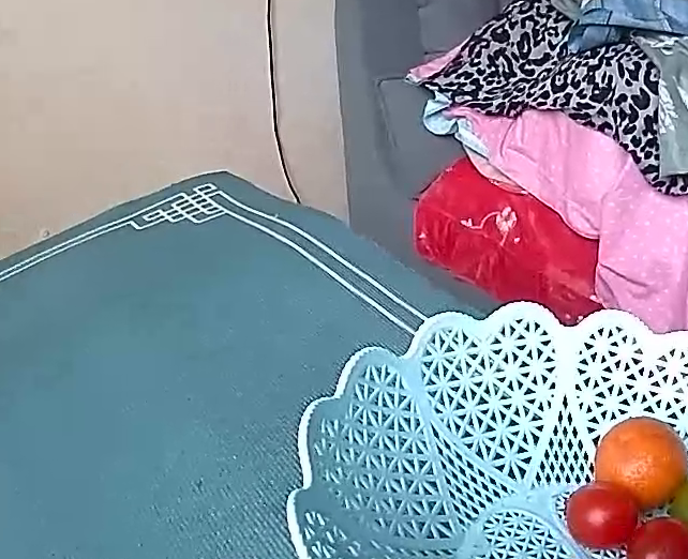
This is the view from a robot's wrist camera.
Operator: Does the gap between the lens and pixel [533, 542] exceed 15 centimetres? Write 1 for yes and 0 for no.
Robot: 1
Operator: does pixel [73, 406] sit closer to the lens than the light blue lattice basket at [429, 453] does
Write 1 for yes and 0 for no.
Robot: 0
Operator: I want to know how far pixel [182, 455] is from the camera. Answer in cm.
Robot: approximately 29.3 centimetres
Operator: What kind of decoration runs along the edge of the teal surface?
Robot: Pale double lines run along the edge and meet at the corner in an interlocking geometric pattern.
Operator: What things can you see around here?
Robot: There's a basket with an orange and some red fruit on a teal-covered surface, a pile of clothes and fabrics on something grey, and a dark cord against the wall.
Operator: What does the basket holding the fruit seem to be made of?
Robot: Molded plastic
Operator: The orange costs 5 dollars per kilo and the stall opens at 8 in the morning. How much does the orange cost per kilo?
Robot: 5 dollars
